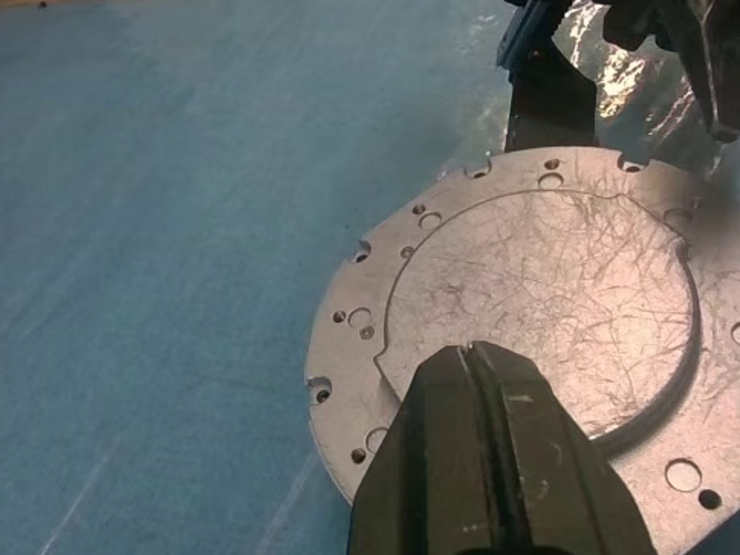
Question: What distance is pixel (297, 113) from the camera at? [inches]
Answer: 10.3 inches

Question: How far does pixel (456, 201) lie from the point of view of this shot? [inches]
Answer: 5.4 inches

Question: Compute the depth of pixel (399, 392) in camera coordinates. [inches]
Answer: 4.3 inches

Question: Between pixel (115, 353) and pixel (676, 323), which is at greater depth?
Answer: pixel (115, 353)

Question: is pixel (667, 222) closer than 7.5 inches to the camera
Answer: yes

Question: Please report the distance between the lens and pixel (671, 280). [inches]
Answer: 4.2 inches

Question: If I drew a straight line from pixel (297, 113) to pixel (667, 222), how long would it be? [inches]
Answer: 7.1 inches

